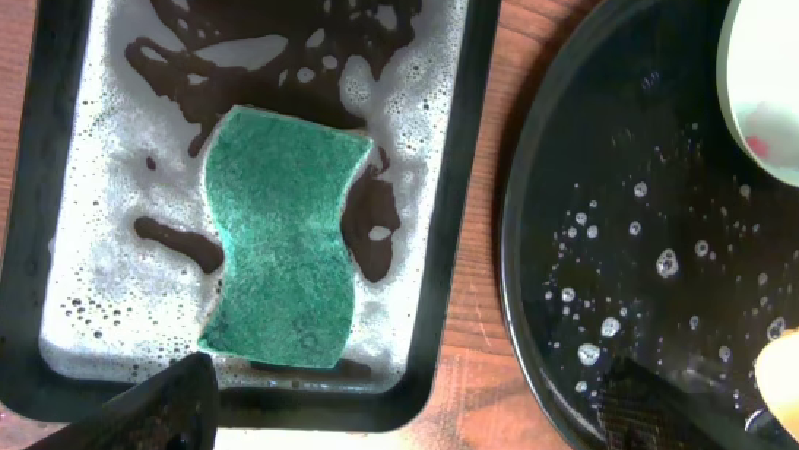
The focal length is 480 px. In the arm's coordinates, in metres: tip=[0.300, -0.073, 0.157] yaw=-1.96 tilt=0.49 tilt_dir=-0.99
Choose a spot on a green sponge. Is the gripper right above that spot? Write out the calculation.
Green sponge: at (285, 234)
Spot straight below the gripper: (326, 266)
Error right in the image ≈ -0.019 m
Error up in the image ≈ 0.016 m
Image right, in the arm's axes = (cos(yaw), sin(yaw)) = (cos(-1.96), sin(-1.96)) = (-0.379, -0.925)
Image up, in the arm's axes = (-sin(yaw), cos(yaw)) = (0.925, -0.379)
Move = error right * image right + error up * image up = -0.019 * (-0.379, -0.925) + 0.016 * (0.925, -0.379) = (0.022, 0.012) m
Target = tip + move = (0.300, -0.073) + (0.022, 0.012) = (0.322, -0.061) m
Distance to move = sqrt(0.022^2 + 0.012^2) = 0.025 m
Lined up (within 0.02 m)? 0.025 >= 0.02, so no
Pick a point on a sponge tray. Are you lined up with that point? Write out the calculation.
Sponge tray: at (453, 241)
Spot straight below the gripper: (326, 266)
Error right in the image ≈ 0.069 m
Error up in the image ≈ 0.009 m
Image right, in the arm's axes = (cos(yaw), sin(yaw)) = (cos(-1.96), sin(-1.96)) = (-0.379, -0.925)
Image up, in the arm's axes = (-sin(yaw), cos(yaw)) = (0.925, -0.379)
Move = error right * image right + error up * image up = 0.069 * (-0.379, -0.925) + 0.009 * (0.925, -0.379) = (-0.018, -0.067) m
Target = tip + move = (0.300, -0.073) + (-0.018, -0.067) = (0.282, -0.140) m
Distance to move = sqrt((-0.018)^2 + (-0.067)^2) = 0.069 m
Lined up (within 0.02 m)? 0.069 >= 0.02, so no
